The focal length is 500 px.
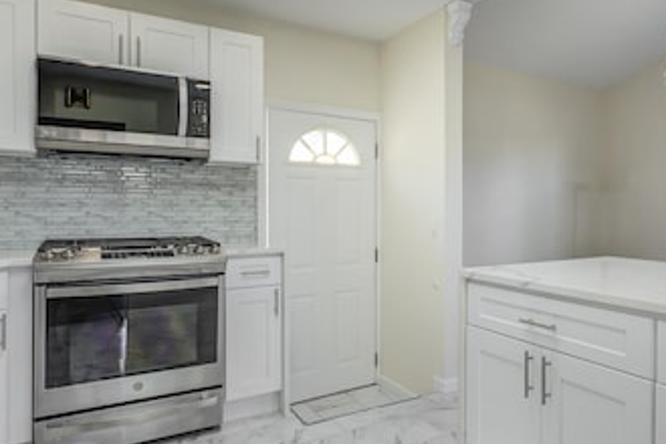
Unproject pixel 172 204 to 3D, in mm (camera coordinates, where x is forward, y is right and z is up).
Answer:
(3342, -928, 112)

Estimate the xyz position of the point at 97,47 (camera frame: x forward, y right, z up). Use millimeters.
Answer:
(2913, -1180, 923)

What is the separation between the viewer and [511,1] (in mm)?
3241

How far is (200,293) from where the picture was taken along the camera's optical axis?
9.50 ft

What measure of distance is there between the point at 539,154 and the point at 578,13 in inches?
50.5

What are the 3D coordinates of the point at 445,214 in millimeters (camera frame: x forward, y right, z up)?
(3080, 730, 46)

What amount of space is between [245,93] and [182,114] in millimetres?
434

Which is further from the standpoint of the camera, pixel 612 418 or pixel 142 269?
pixel 142 269

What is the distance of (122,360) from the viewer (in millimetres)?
2782

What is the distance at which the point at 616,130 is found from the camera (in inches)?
181

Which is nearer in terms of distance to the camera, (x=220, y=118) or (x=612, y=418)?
(x=612, y=418)

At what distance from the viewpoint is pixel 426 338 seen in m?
3.30

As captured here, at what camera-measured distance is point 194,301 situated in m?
2.89

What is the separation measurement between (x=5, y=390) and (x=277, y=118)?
2.01 metres

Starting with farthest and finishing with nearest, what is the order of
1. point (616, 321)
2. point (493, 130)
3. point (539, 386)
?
1. point (493, 130)
2. point (539, 386)
3. point (616, 321)

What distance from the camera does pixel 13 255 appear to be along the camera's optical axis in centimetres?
279

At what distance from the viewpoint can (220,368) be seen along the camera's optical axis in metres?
2.95

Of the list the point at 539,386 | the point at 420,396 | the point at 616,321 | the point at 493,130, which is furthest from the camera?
the point at 493,130

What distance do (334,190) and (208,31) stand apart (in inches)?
50.2

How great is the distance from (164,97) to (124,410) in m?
1.62

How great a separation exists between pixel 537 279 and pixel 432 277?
1595 mm

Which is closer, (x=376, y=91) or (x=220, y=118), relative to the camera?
(x=220, y=118)

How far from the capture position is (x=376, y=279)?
379cm
